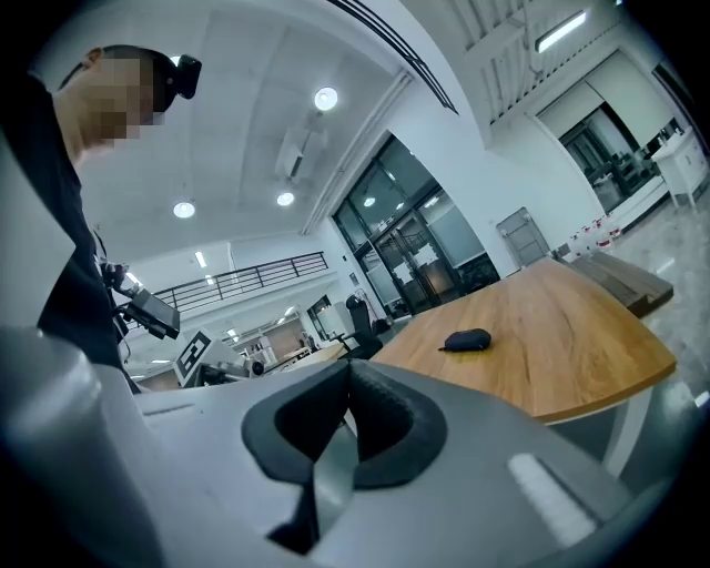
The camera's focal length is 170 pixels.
Range to the case at (465,338)? I need it in m. Just the number. 0.43
Range to the surface at (426,261)? I need it in m. Just the number. 3.87
Range to the surface at (263,146)? I need it in m. Just the number. 2.91
Range to the surface at (415,252)? I need it in m. Just the number. 4.03
Range to the surface at (452,139)? I need it in m. Just the number. 2.31
Range to the surface at (291,161)? I need it in m. Just the number. 3.34
please estimate depth for the surface at (407,257)
I need it in m. Just the number. 4.20
